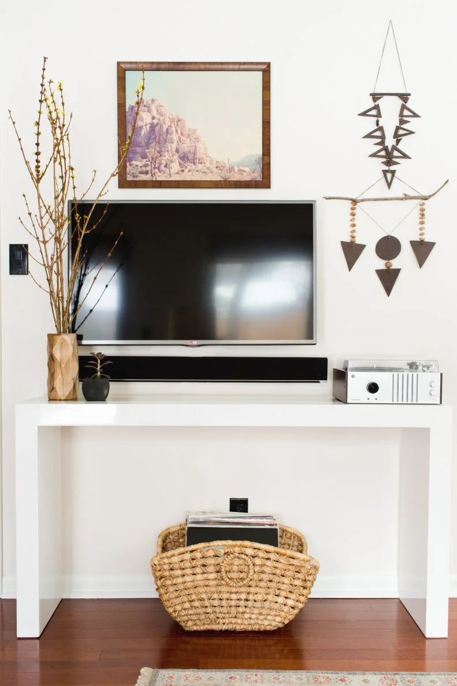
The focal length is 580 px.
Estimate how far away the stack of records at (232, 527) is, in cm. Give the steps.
Edge pixels: (185, 529), (278, 530)
Real size ≈ 36.3 cm
Size in pixels = sqrt((278 - 185)^2 + (530 - 529)^2) = 93 px
Distance = focal length * real size / size in pixels = 580 * 36.3 / 93 = 226.4 cm
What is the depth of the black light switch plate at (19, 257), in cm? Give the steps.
Edge pixels: (18, 244), (18, 275)
Real size ≈ 13.5 cm
Size in pixels = 275 - 244 = 31 px
Distance = focal length * real size / size in pixels = 580 * 13.5 / 31 = 252.6 cm
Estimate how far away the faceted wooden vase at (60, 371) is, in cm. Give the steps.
Edge pixels: (62, 333), (63, 401)
Real size ≈ 26.5 cm
Size in pixels = sqrt((63 - 62)^2 + (401 - 333)^2) = 68 px
Distance = focal length * real size / size in pixels = 580 * 26.5 / 68 = 226.0 cm
